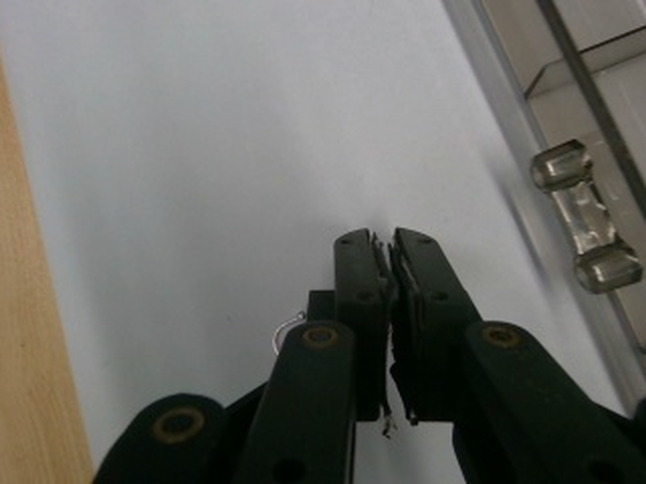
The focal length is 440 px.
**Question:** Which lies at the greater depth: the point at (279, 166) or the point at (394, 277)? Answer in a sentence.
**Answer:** That would be the point at (279, 166).

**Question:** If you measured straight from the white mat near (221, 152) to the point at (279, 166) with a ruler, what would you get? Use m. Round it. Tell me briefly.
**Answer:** Around 0.02 m.

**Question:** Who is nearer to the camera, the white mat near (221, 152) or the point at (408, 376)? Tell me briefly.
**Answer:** The point at (408, 376), I think.

